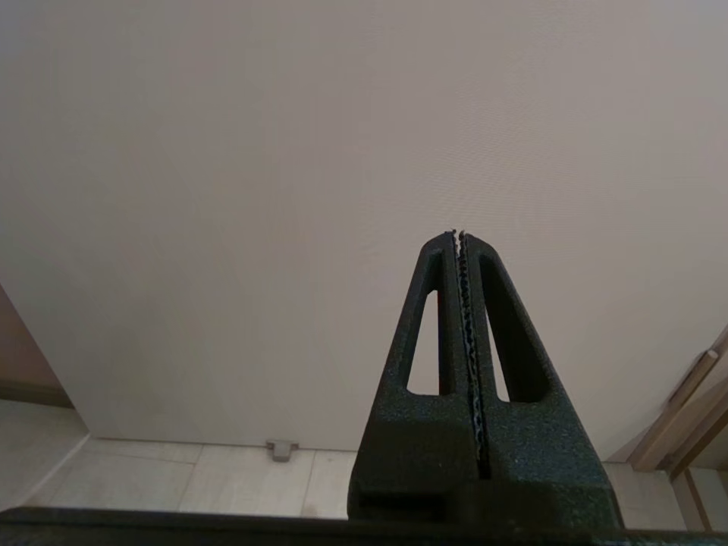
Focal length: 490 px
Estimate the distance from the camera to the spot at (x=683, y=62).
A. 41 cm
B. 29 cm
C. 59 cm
A
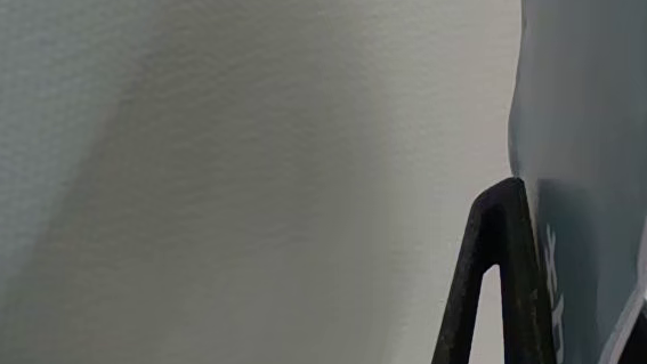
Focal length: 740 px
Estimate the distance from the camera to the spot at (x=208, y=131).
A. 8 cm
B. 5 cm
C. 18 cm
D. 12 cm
C
